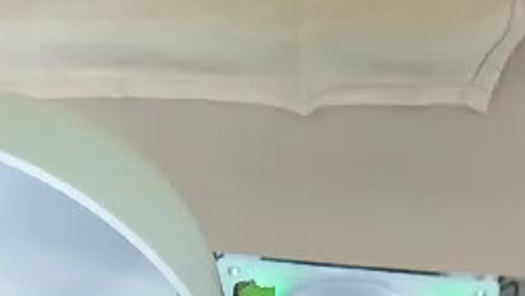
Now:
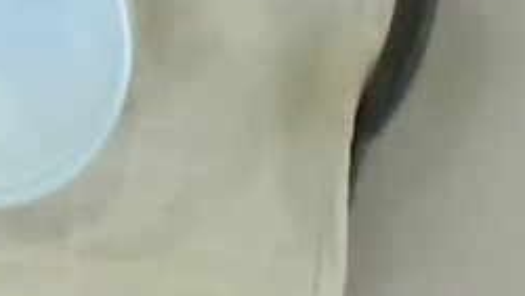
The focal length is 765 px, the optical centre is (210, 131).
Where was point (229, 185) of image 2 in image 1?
out of view
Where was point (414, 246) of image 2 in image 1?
out of view
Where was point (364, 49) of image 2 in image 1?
out of view
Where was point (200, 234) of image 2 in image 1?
out of view
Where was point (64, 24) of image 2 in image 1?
out of view
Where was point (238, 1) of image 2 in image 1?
out of view
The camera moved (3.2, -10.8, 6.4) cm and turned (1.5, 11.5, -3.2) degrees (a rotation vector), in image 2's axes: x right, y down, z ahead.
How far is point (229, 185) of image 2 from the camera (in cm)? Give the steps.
In image 1: out of view, so can't triangulate
Depth: about 28.6 cm
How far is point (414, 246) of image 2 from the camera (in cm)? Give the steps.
In image 1: out of view, so can't triangulate
Depth: about 29.9 cm
